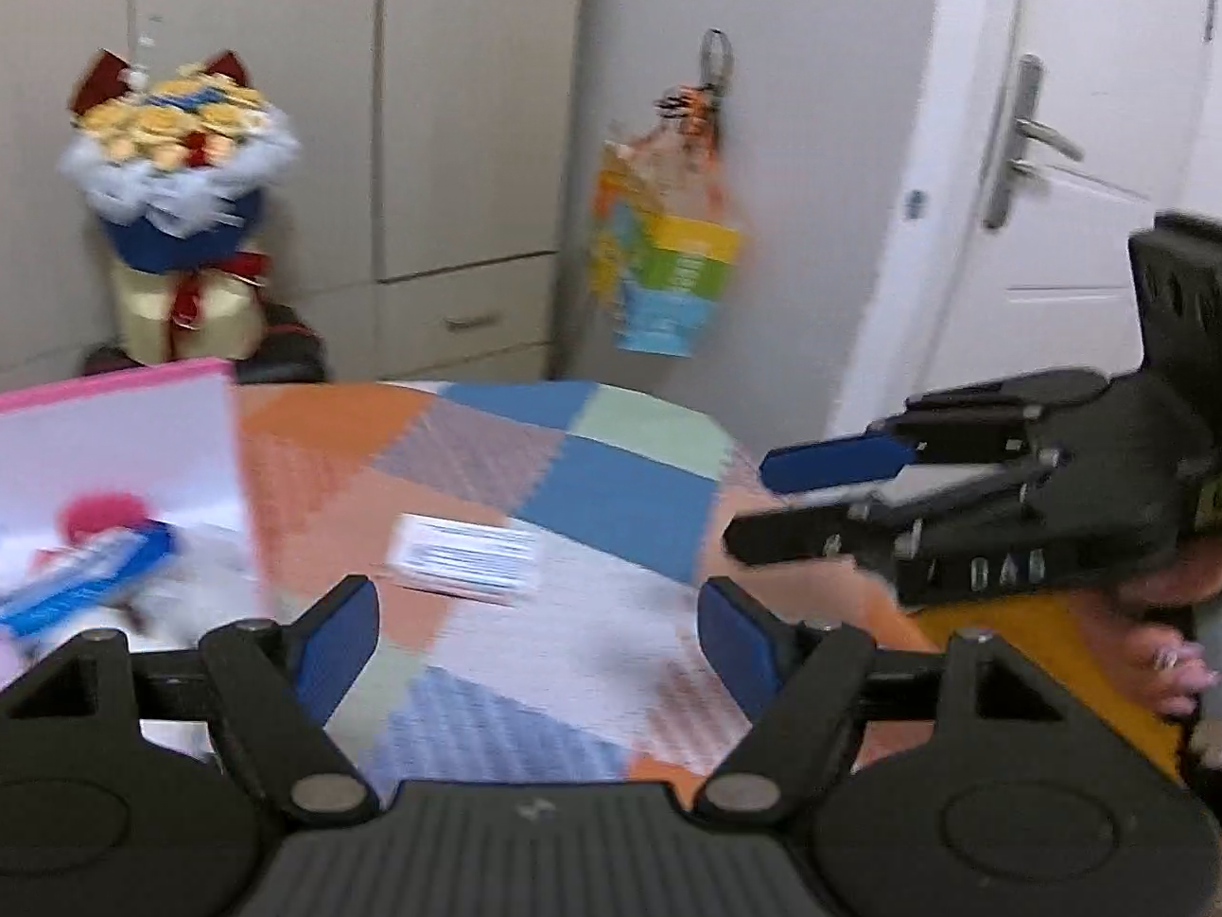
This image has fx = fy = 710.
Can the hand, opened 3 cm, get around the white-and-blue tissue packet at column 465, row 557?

no

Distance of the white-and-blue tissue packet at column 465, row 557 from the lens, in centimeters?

I'd estimate 39.0 cm.

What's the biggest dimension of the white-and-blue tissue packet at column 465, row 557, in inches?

3.4 in, roughly.

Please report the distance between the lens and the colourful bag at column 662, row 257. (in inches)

I'd estimate 32.1 in.

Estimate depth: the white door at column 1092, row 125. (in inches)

Estimated at 27.0 in.

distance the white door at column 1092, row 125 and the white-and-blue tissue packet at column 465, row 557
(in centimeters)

Around 100.0 cm.

